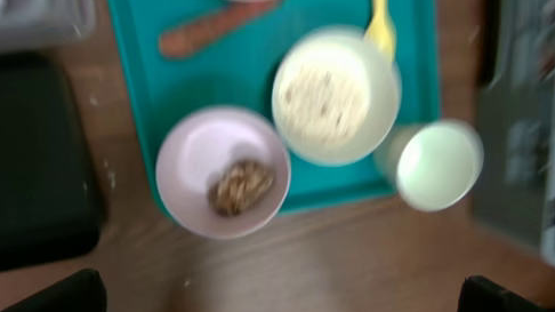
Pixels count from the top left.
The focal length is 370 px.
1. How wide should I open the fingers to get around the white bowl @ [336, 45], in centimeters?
11.8
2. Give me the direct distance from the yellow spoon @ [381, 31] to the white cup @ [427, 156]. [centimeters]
13.0
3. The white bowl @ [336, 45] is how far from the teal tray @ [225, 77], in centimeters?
11.0
